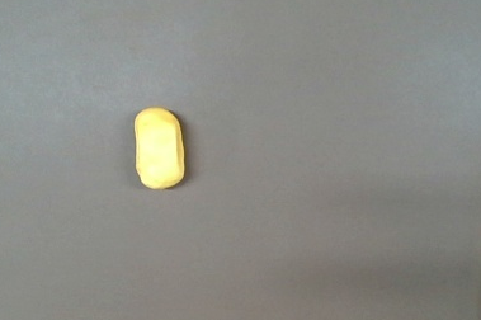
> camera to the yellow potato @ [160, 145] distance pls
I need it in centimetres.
55.0 cm
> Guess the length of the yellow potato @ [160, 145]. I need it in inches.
3.5 in
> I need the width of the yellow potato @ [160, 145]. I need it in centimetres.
5.3 cm
